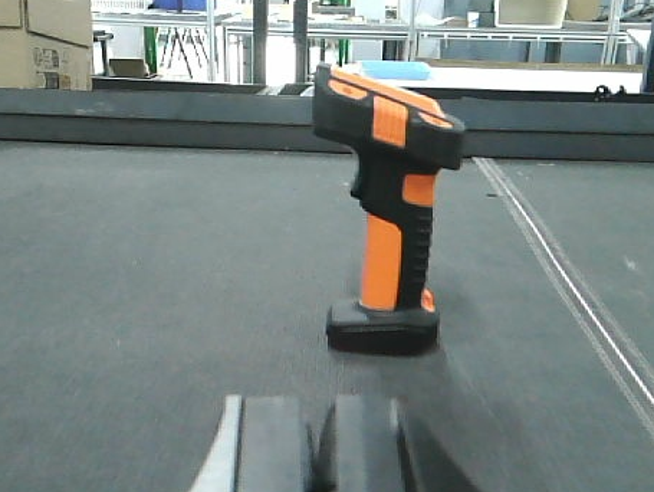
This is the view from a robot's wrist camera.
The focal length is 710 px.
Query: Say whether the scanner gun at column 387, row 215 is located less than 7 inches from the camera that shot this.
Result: no
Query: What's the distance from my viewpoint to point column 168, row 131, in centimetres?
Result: approximately 105.5 centimetres
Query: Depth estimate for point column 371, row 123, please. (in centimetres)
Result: approximately 41.2 centimetres
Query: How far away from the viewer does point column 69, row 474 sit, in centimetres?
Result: approximately 35.2 centimetres
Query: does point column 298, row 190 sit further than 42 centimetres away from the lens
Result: yes
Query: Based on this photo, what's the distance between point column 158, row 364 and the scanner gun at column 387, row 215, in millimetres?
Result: approximately 176 millimetres
